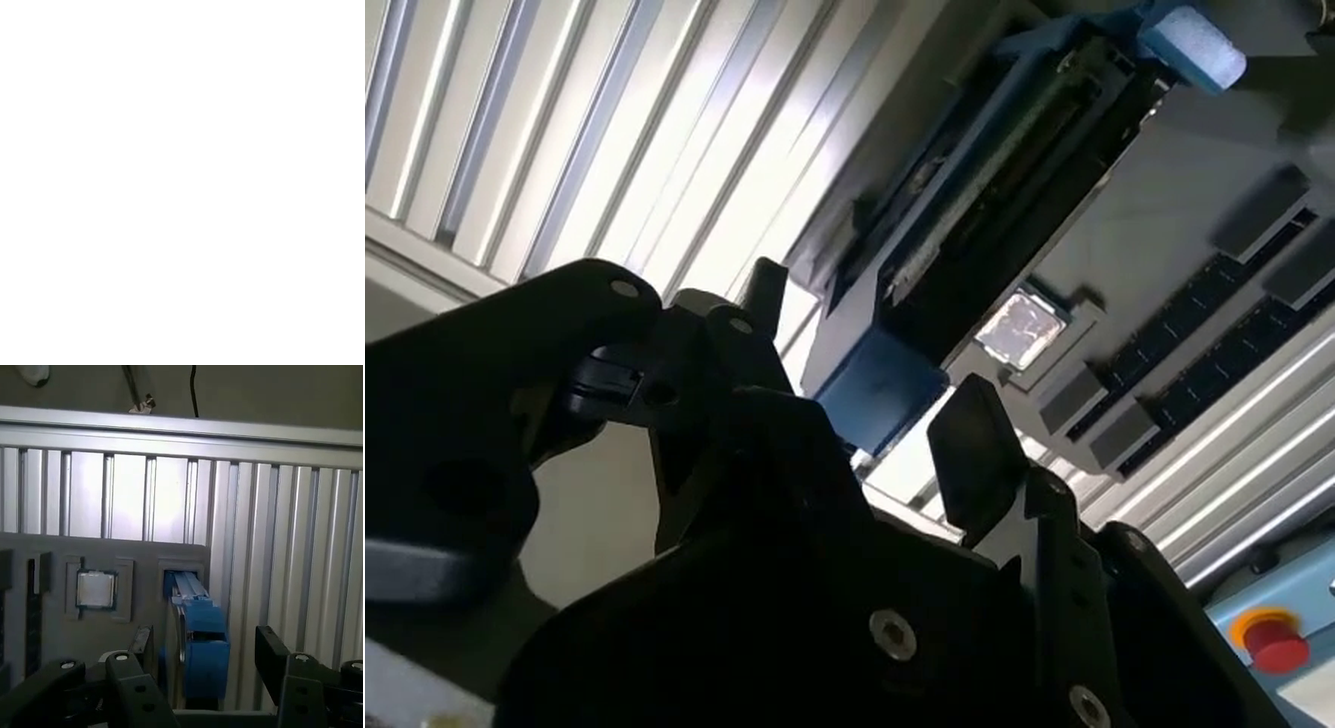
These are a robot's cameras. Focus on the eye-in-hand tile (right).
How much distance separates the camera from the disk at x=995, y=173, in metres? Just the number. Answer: 0.115
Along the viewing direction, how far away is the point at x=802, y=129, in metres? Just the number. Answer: 0.250
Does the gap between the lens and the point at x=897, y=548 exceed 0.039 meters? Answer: Yes.
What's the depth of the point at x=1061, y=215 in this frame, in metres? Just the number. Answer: 0.114
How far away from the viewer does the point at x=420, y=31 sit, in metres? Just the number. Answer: 0.238
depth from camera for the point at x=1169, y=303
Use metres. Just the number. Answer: 0.274
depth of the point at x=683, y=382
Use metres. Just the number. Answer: 0.104
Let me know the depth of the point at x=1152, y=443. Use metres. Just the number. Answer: 0.286
